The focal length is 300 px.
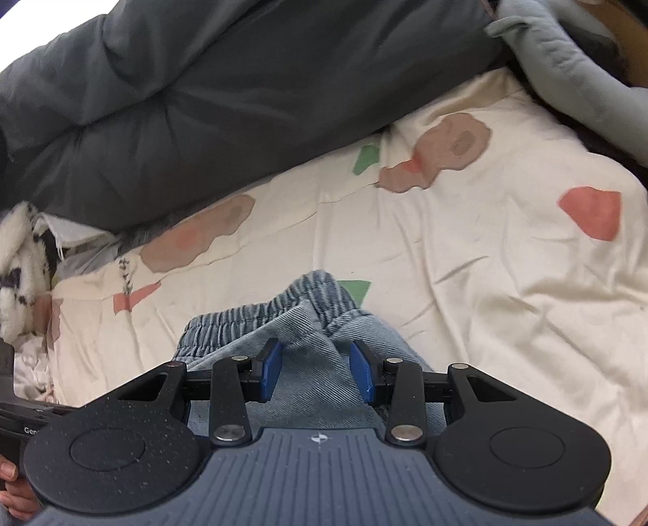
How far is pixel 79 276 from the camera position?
39.2 cm

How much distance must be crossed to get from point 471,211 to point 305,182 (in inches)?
8.15

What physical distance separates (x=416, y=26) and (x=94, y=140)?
479mm

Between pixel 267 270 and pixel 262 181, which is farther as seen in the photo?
pixel 262 181

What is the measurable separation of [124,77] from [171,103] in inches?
3.62

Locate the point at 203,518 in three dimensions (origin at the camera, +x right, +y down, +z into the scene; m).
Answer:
(-0.018, 0.038, 0.032)

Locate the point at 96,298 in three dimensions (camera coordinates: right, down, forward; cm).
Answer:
(-34.1, 3.7, 36.5)

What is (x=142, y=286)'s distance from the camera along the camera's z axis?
0.363 metres

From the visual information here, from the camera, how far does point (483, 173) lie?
25.2 cm

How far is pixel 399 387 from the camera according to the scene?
0.241 feet

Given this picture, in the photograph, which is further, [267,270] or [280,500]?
[267,270]

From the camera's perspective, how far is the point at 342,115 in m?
0.338

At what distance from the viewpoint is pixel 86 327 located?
33.4 cm

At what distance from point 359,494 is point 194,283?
0.332m

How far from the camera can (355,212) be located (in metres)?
0.307

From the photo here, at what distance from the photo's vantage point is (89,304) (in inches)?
14.19

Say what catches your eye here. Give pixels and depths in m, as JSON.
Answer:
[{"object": "dark quilt", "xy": [243, 101], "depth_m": 0.324}]

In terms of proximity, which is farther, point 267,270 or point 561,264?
point 267,270
